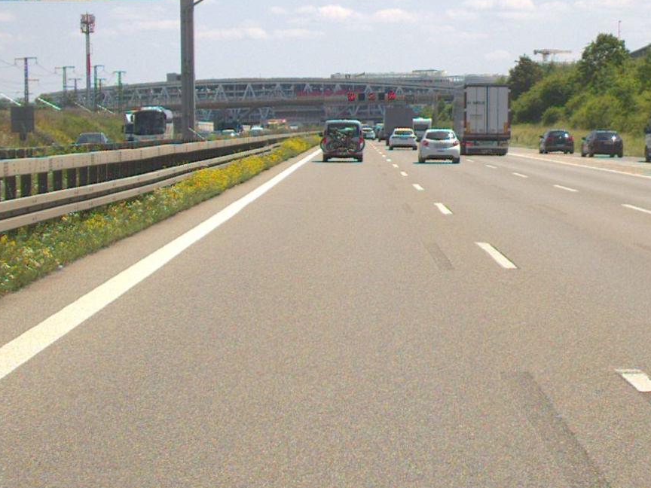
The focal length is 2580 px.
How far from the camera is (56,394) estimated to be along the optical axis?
14.5m

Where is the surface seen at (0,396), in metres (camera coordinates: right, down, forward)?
(-1.81, 0.84, 14.44)

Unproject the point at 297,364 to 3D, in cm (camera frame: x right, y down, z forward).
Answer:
(-18, 76, 1644)

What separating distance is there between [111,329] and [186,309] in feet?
6.69

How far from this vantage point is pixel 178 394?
1447 cm

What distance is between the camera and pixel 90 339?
18.3 m

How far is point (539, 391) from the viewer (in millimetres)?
14830

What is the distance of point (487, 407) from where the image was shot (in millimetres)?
13997

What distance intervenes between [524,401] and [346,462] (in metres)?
2.77

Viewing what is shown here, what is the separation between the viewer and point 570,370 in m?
16.1

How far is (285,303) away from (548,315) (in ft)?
7.98

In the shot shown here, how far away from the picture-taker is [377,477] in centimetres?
1123

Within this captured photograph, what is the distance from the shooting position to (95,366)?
16.2 metres

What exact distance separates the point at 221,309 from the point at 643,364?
543 cm

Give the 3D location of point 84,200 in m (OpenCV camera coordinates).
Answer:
(-2.97, -0.53, 31.96)

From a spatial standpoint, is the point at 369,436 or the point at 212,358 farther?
the point at 212,358

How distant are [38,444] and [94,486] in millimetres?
1392

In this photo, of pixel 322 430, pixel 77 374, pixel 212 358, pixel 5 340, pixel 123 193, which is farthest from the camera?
pixel 123 193

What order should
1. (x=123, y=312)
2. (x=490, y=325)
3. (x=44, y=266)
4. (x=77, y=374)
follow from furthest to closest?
1. (x=44, y=266)
2. (x=123, y=312)
3. (x=490, y=325)
4. (x=77, y=374)

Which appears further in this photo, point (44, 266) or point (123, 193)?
point (123, 193)

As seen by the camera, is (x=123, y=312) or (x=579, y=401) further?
(x=123, y=312)

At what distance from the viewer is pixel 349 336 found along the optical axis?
731 inches

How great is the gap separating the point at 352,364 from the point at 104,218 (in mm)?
16354
